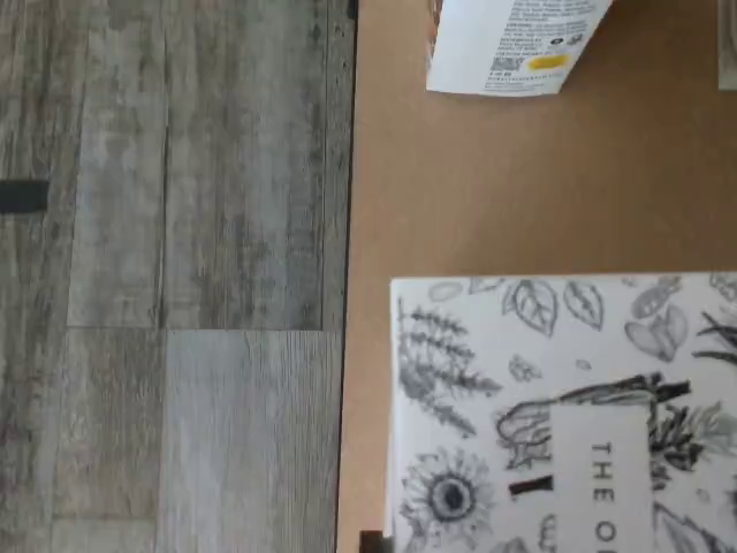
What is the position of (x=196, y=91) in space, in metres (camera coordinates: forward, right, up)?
(0.388, -0.101, 0.110)

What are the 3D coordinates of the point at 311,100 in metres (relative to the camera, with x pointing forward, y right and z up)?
(0.387, -0.037, 0.105)

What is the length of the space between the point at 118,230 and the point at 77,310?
0.047 metres

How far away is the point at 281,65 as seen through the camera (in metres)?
0.390

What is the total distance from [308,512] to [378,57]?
226mm

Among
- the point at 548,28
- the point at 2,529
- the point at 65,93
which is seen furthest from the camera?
the point at 65,93

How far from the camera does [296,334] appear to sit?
370 mm

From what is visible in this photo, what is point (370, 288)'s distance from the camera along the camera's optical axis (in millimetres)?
299

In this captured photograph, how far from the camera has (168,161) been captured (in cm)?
38.2

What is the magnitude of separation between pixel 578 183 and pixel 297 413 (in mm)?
181

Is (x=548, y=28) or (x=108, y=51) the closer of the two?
(x=548, y=28)

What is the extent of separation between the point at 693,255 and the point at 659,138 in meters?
0.053

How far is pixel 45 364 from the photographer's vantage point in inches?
14.47

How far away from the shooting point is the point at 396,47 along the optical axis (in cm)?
31.3

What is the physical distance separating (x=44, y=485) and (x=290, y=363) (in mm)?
140

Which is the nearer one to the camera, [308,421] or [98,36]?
[308,421]

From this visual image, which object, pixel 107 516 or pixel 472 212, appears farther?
pixel 107 516

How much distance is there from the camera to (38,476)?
1.180ft

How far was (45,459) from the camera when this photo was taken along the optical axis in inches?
14.21

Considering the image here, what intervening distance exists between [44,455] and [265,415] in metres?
0.115

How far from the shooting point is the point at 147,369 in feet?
1.204

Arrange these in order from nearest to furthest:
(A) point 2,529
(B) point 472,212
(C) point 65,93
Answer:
1. (B) point 472,212
2. (A) point 2,529
3. (C) point 65,93

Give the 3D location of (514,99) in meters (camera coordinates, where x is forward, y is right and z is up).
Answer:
(0.308, 0.060, 0.084)
